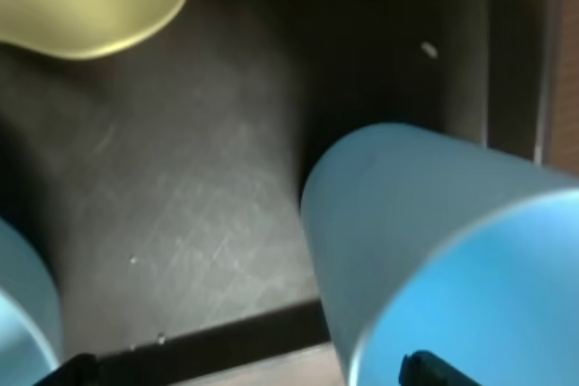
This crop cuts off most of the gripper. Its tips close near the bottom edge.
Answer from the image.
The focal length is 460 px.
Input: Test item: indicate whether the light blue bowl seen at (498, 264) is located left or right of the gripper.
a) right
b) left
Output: a) right
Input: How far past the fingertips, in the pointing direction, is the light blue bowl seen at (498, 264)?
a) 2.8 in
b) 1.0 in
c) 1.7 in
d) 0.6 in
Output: c) 1.7 in
